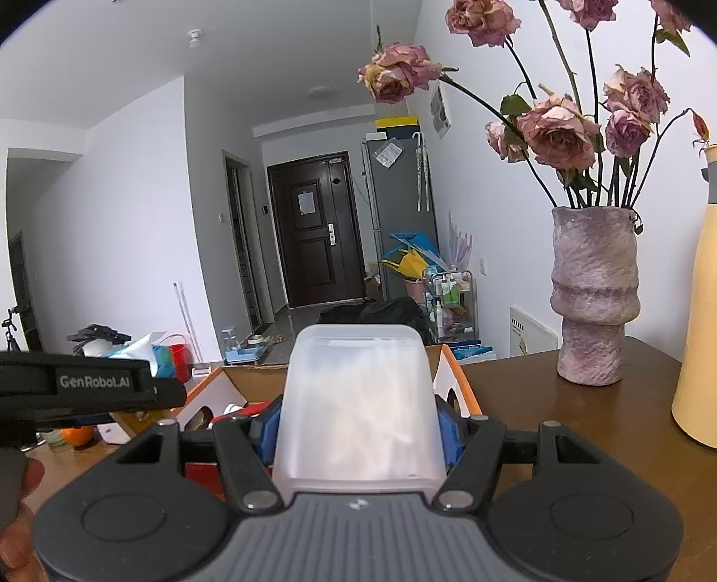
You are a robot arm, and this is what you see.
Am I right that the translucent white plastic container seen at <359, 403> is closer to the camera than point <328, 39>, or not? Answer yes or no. Yes.
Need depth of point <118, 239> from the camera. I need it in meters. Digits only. 2.381
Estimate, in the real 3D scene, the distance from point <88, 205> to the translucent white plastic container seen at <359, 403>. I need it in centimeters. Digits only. 361.6
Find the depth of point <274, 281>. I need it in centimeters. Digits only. 444.2
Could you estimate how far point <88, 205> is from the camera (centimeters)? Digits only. 228.1
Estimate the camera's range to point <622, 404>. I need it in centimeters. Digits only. 31.5
